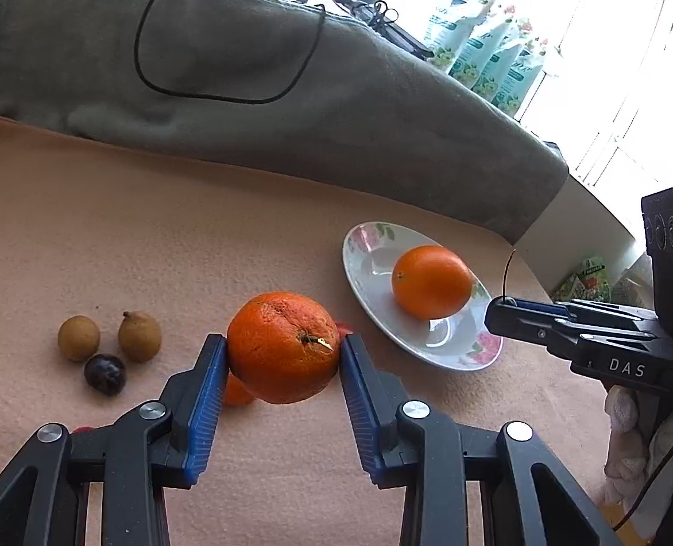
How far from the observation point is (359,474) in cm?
18.7

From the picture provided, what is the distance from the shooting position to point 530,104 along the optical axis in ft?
4.27

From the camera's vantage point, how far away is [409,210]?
458 mm

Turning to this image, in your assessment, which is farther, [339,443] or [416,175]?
[416,175]

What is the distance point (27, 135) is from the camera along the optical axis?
0.22 meters

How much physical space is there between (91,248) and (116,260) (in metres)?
0.02

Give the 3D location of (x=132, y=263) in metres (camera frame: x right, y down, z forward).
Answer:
(-0.143, -0.005, 0.220)

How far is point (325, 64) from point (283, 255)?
7.37 inches

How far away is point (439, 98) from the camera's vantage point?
351mm

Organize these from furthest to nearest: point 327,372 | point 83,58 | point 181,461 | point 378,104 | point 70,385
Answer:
point 378,104, point 83,58, point 70,385, point 327,372, point 181,461

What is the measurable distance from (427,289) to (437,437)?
0.23 metres

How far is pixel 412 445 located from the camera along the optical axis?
73 mm

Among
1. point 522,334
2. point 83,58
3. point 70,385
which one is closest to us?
point 70,385

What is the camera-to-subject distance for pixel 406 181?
42.6 cm

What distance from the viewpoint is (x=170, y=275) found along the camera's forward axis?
9.06 inches

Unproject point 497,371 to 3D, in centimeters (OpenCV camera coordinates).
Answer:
(16.2, 9.8, 31.7)

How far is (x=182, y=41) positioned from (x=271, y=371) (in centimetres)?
28.3

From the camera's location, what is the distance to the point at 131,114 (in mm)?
270

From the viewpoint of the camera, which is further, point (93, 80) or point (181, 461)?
point (93, 80)

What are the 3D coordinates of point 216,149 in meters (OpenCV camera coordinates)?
(-0.114, -0.119, 0.311)

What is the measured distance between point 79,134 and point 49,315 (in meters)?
0.21

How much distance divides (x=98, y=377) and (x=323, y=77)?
1.017 feet
